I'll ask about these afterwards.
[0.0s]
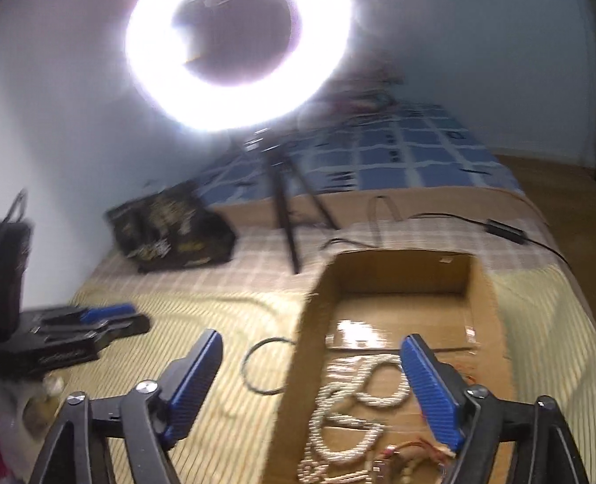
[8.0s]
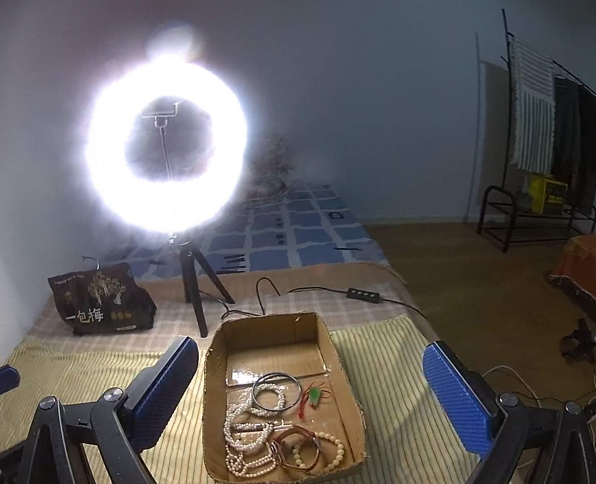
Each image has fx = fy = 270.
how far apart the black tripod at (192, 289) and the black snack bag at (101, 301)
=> Approx. 21.5 centimeters.
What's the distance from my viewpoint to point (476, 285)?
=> Approx. 111.3 centimeters.
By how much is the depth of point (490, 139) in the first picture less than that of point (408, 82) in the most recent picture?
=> 21.9 centimeters.
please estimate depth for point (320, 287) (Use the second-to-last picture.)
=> Approx. 27.2 centimeters.
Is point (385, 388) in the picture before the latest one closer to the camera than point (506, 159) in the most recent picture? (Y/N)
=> Y.
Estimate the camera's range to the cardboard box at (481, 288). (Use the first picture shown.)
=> Approx. 22.3 centimeters.
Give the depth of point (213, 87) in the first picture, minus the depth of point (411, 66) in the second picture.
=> -110.9 centimeters.
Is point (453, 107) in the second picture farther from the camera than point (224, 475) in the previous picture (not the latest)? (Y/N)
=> Y.
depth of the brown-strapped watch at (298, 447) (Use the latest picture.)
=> Approx. 26.0 centimeters.
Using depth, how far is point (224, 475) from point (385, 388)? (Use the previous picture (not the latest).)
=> Approx. 17.8 centimeters.
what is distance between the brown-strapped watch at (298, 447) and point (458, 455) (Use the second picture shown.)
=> Approx. 20.9 centimeters.
